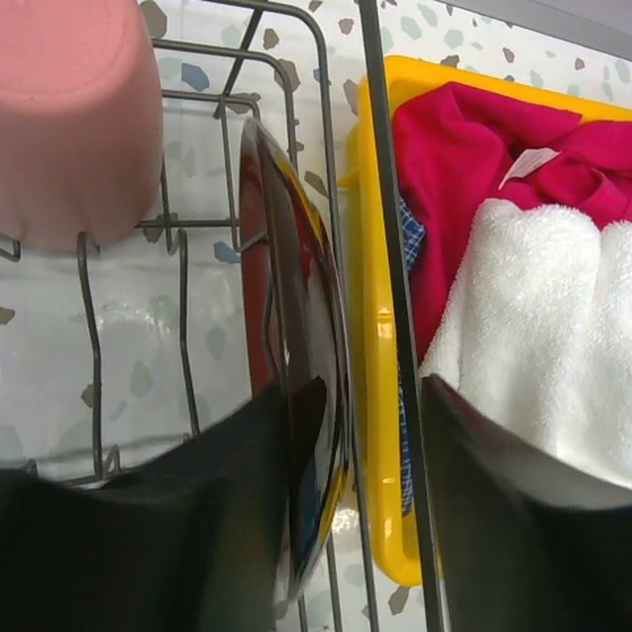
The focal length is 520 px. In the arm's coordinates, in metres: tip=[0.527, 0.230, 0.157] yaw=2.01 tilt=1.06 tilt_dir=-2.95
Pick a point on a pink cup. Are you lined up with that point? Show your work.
Pink cup: at (45, 91)
Spot straight below the gripper: (256, 388)
Error right in the image ~ -0.083 m
Error up in the image ~ 0.070 m
Image right, in the arm's axes = (cos(yaw), sin(yaw)) = (cos(2.01), sin(2.01)) = (-0.425, 0.905)
Image up, in the arm's axes = (-sin(yaw), cos(yaw)) = (-0.905, -0.425)
Move = error right * image right + error up * image up = -0.083 * (-0.425, 0.905) + 0.070 * (-0.905, -0.425) = (-0.028, -0.105) m
Goal = tip + move = (0.527, 0.230) + (-0.028, -0.105) = (0.499, 0.125) m
Length of the move = sqrt((-0.028)**2 + (-0.105)**2) = 0.109 m
Lined up (within 0.02 m)? 0.109 >= 0.02, so no
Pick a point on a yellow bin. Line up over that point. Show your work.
Yellow bin: at (411, 78)
Spot straight below the gripper: (256, 388)
Error right in the image ~ 0.054 m
Error up in the image ~ 0.146 m
Image right, in the arm's axes = (cos(yaw), sin(yaw)) = (cos(2.01), sin(2.01)) = (-0.425, 0.905)
Image up, in the arm's axes = (-sin(yaw), cos(yaw)) = (-0.905, -0.425)
Move = error right * image right + error up * image up = 0.054 * (-0.425, 0.905) + 0.146 * (-0.905, -0.425) = (-0.155, -0.013) m
Goal = tip + move = (0.527, 0.230) + (-0.155, -0.013) = (0.372, 0.217) m
Length of the move = sqrt((-0.155)**2 + (-0.013)**2) = 0.156 m
Already lined up (within 0.02 m)? 0.156 >= 0.02, so no
